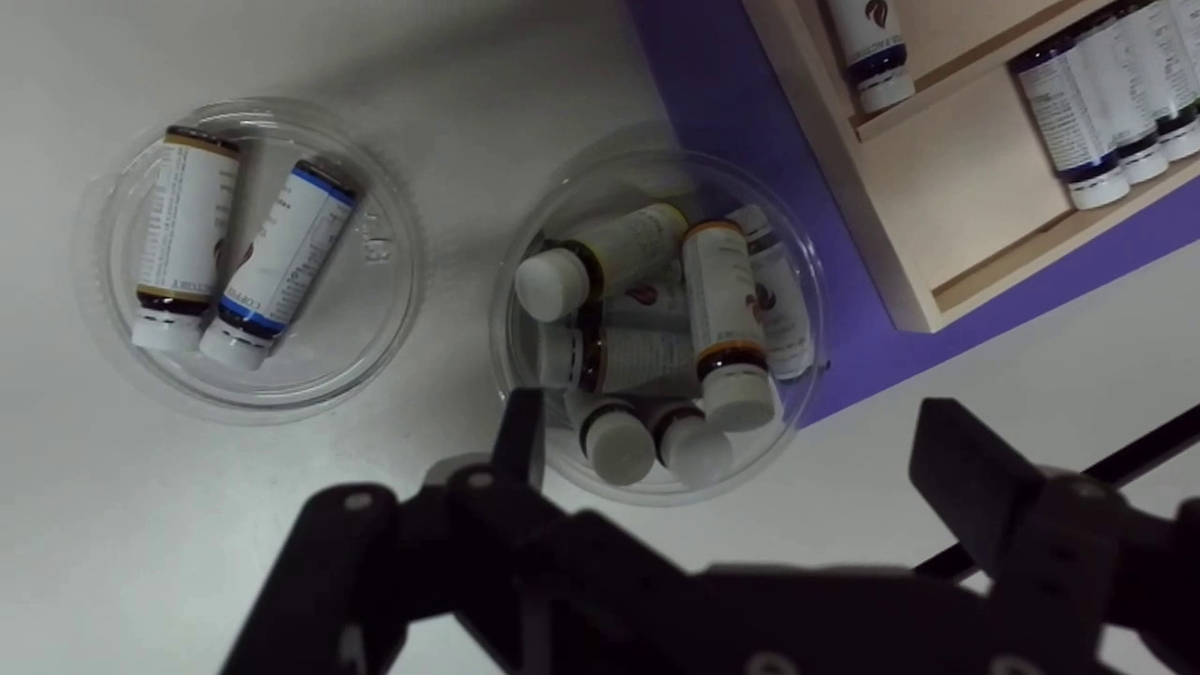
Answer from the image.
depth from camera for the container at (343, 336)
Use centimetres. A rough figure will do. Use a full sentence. From where the picture was taken, the container at (343, 336) is about 28 centimetres away.
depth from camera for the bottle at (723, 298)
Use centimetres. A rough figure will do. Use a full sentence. From where the picture was taken, the bottle at (723, 298) is about 23 centimetres away.
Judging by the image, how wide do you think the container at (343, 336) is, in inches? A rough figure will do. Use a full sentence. The true width of the container at (343, 336) is 5 inches.
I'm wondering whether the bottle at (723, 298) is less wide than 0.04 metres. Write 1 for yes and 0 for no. 1
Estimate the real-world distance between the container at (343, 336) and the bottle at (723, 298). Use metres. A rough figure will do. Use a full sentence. The Euclidean distance from the container at (343, 336) to the bottle at (723, 298) measures 0.15 metres.
